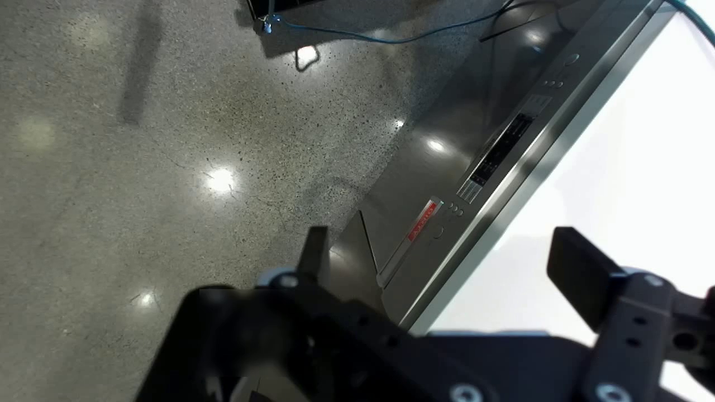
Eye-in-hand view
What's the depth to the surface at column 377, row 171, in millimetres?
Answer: Depth: 1349 mm.
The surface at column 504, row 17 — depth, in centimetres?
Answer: 110.8 cm, roughly.
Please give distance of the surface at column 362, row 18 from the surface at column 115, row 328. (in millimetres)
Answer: The distance is about 1331 mm.
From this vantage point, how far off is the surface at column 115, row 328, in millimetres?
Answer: Approximately 1436 mm.
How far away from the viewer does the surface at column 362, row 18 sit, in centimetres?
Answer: 122.2 cm or so.
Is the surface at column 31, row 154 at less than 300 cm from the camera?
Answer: yep
